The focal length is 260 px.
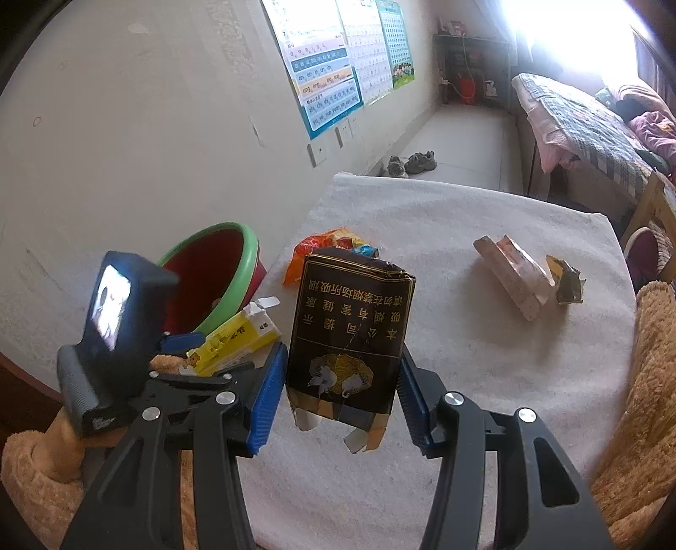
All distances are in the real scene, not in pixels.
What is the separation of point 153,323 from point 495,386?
10.81 inches

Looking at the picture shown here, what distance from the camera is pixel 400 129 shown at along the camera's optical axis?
128.5 cm

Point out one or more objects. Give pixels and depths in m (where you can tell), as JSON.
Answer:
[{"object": "small foil wrapper", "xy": [566, 283]}, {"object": "dark cigarette pack", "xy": [351, 330], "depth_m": 0.105}]

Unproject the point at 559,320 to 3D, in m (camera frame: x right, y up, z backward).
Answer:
(0.248, -0.039, -0.209)

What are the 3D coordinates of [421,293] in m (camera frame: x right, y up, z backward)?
(0.093, -0.008, -0.278)

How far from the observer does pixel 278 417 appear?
0.23 metres

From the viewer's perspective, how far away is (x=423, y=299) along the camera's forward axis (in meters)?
0.27

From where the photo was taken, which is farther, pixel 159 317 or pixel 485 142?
pixel 485 142

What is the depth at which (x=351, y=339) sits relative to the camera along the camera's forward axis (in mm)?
104

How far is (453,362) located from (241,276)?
0.857 ft

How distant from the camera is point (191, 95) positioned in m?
0.39

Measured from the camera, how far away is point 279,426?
22.5 centimetres

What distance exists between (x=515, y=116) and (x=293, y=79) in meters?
2.07

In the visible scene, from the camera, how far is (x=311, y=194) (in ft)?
2.83

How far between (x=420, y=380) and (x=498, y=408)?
0.17 meters

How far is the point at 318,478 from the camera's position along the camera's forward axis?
18.7 centimetres

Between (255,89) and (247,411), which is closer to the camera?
(247,411)

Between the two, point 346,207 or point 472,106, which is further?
point 472,106
